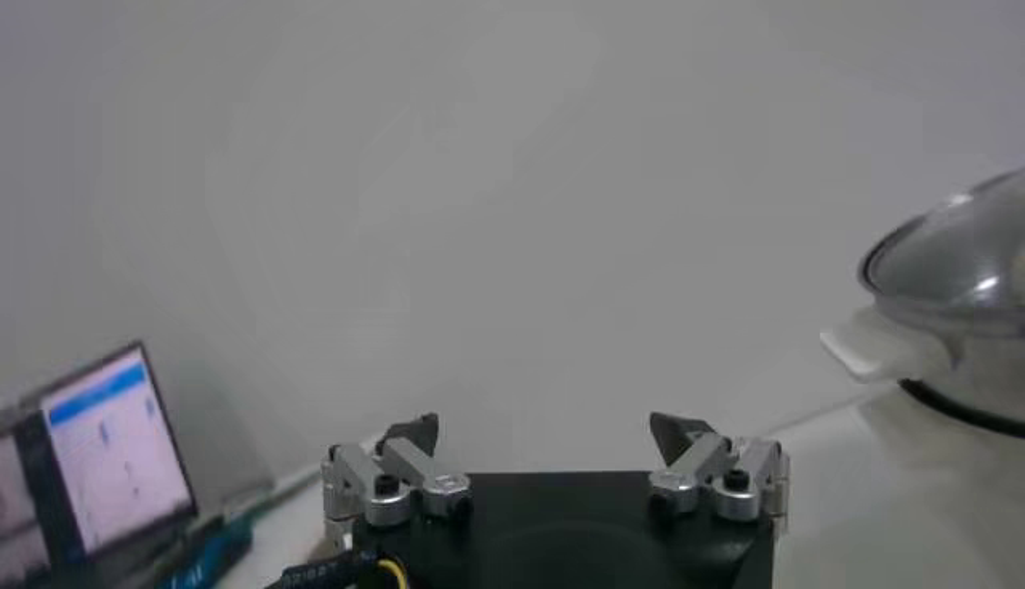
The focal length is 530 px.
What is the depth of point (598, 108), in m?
0.609
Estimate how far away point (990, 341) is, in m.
0.250
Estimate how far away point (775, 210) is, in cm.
59.8
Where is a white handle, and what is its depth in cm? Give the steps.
Position in the image: (884, 351)
Opposite edges: (831, 328), (930, 374)
Size in pixels = √((930 - 831)² + (374 - 328)²) = 109 px
Real size ≈ 6.4 cm
Depth = focal length · real size / size in pixels = 530 · 6.4 / 109 = 31.1 cm
